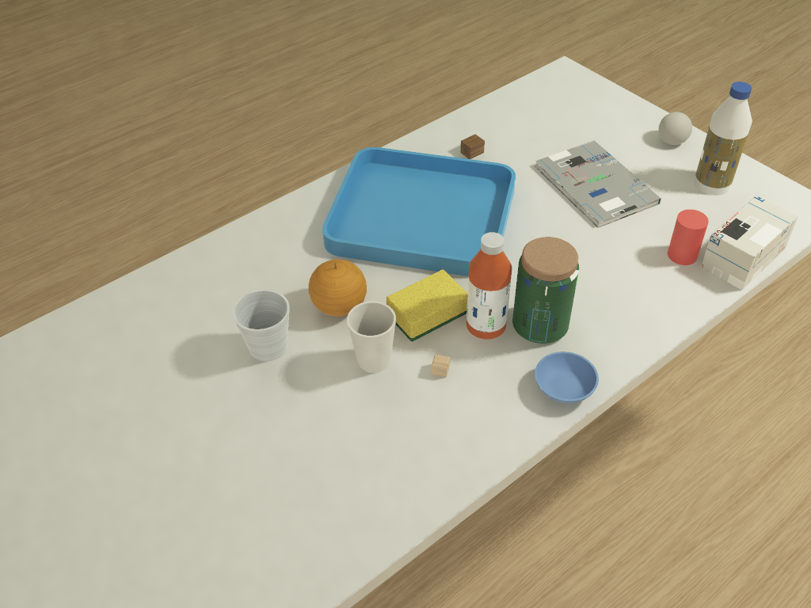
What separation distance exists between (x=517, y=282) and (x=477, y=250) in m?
0.19

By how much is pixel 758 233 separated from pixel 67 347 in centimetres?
101.3

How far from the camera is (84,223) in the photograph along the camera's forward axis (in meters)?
2.34

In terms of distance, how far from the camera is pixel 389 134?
2600 mm

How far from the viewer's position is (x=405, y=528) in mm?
1032

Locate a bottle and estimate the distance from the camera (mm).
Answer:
(725, 142), 1369 mm

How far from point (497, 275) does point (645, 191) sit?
42.3 centimetres

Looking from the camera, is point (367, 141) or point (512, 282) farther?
point (367, 141)

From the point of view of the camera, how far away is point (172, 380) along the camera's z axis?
1.19 metres

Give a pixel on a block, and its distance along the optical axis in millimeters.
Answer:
[472,146], 1505 millimeters

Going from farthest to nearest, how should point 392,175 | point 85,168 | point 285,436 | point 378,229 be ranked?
1. point 85,168
2. point 392,175
3. point 378,229
4. point 285,436

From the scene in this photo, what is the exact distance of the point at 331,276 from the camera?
1219 mm

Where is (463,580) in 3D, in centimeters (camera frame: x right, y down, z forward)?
(10.9, 51.7, 162.5)

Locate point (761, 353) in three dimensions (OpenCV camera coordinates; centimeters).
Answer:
(81.5, 11.3, 199.2)

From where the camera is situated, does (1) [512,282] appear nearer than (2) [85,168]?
Yes

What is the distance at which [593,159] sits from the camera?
1497mm

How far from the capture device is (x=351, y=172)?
1453 mm

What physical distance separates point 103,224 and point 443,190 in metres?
1.24

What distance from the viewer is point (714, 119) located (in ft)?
4.48
